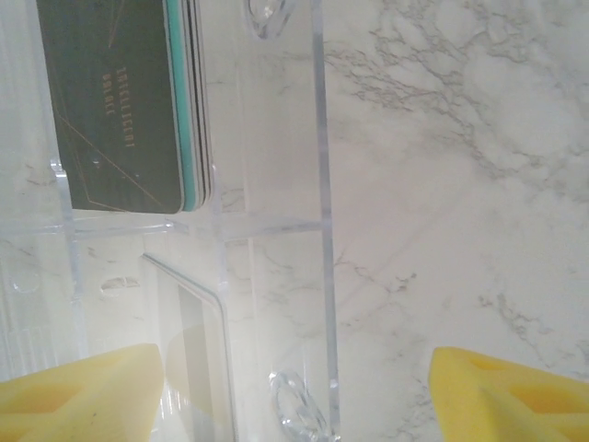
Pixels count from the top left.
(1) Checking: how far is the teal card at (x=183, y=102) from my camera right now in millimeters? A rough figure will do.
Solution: 57
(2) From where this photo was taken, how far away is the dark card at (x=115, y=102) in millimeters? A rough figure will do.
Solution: 68
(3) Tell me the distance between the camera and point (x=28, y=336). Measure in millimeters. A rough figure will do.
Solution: 134
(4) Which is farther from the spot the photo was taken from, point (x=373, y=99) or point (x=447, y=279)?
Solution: point (x=447, y=279)
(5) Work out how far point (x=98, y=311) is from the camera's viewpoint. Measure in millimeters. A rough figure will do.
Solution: 143
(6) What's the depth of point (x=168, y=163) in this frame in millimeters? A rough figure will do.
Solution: 61
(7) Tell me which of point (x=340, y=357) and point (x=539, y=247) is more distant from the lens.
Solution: point (x=539, y=247)
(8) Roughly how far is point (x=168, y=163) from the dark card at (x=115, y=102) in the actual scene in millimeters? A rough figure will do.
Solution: 19
